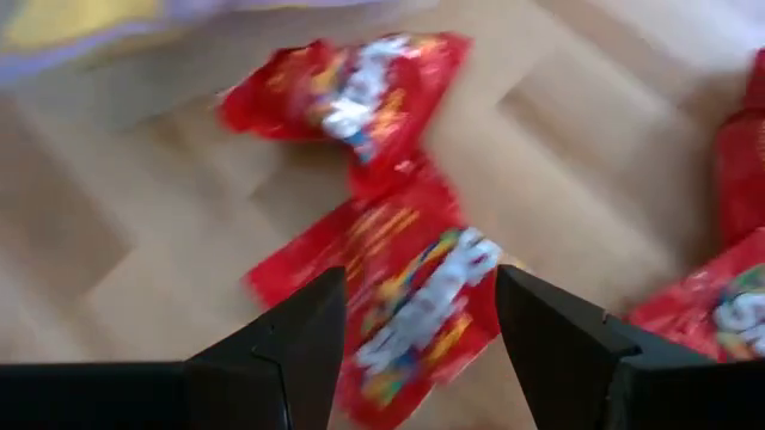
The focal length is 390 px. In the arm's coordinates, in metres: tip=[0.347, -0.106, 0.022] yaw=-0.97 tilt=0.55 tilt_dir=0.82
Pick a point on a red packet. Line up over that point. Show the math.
Red packet: at (411, 287)
Spot straight below the gripper: (429, 281)
Gap right in the picture ≈ -0.005 m
Gap up in the picture ≈ -0.002 m
Picture right, in the arm's axes = (cos(yaw), sin(yaw)) = (cos(-0.97), sin(-0.97)) = (0.565, -0.825)
Picture up, in the arm's axes = (-sin(yaw), cos(yaw)) = (0.825, 0.565)
Move = gap right × picture right + gap up × picture up = -0.005 × (0.565, -0.825) + (-0.002) × (0.825, 0.565) = (-0.004, 0.003) m
Target = tip + move = (0.347, -0.106) + (-0.004, 0.003) = (0.343, -0.103) m
Distance to move = √((-0.004)² + 0.003²) = 0.005 m
Lined up before the move (within 0.02 m)? 0.005 < 0.02, so yes
